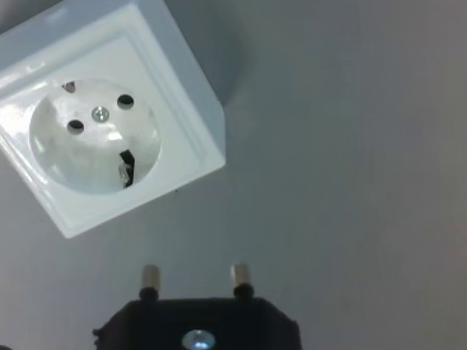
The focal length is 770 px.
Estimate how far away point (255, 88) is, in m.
0.285
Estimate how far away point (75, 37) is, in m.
0.224
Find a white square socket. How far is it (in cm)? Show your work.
Pixel: (97, 101)
Edge pixels: (43, 11), (147, 201)
Size in pixels = √((147 - 43)² + (201 - 11)²) = 217 px
True size ≈ 7.4 cm
Depth = focal length × true size / size in pixels = 770 × 7.4 / 217 = 26.3 cm
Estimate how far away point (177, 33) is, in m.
0.264
